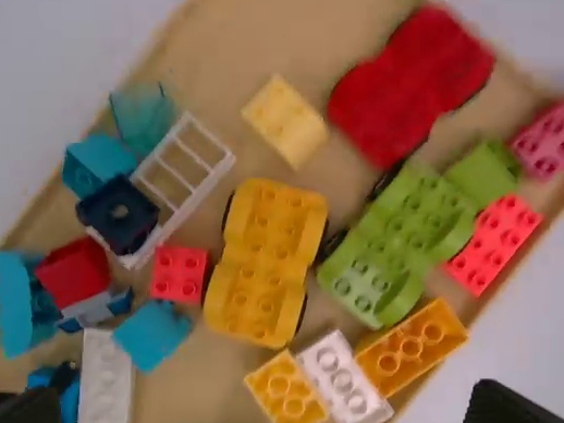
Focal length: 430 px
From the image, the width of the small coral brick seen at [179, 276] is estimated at 3.3 cm.
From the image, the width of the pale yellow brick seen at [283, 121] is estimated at 3.5 cm.
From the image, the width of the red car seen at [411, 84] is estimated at 5.2 cm.
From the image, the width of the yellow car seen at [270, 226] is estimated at 5.2 cm.
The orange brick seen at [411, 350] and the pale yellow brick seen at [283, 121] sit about 15.9 cm from each other.
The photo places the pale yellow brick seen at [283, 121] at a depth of 25.9 cm.
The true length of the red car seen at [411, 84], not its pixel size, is 9.1 cm.
